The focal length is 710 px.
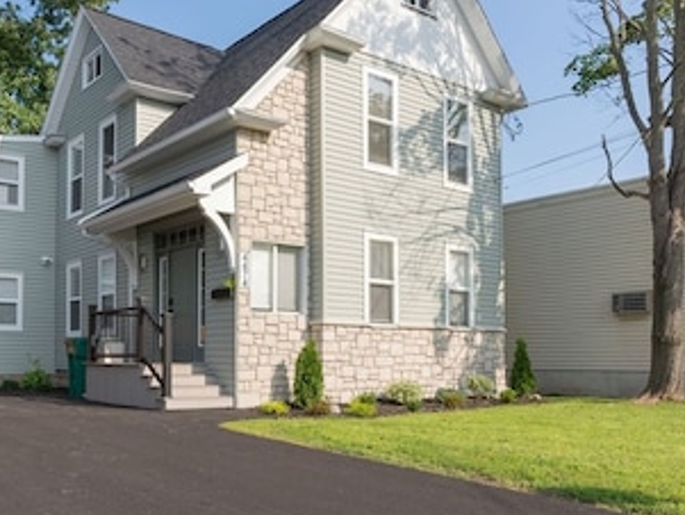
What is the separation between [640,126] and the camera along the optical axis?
52.7ft

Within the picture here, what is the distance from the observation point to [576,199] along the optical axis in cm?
1842

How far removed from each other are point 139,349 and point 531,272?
35.3 feet

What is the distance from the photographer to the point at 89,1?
27.2m

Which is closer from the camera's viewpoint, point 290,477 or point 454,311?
point 290,477

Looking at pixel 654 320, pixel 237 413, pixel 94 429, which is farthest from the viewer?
pixel 654 320

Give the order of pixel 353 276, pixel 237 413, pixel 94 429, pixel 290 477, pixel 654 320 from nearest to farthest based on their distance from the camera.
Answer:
pixel 290 477
pixel 94 429
pixel 237 413
pixel 353 276
pixel 654 320

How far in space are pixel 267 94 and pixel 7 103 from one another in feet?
46.9

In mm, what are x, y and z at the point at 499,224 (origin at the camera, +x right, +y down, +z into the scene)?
(3163, -621, 16087)

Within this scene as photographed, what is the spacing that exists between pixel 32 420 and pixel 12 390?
6.16 meters

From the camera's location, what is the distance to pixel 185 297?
501 inches

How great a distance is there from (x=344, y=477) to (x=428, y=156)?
9.32 meters

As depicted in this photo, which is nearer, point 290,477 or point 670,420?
point 290,477

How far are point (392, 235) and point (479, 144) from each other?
3.43 m

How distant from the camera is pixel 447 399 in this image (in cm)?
1303

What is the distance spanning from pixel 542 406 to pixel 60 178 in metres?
12.4

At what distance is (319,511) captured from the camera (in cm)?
513

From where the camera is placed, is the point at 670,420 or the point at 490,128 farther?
the point at 490,128

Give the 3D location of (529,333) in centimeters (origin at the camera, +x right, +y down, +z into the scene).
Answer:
(447, 197, 1876)

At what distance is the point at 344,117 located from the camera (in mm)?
13213

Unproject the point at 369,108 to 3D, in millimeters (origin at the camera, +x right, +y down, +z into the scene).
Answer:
(399, -2678, 13749)

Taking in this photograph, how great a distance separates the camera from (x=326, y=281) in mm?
12420

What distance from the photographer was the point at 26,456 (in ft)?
21.8
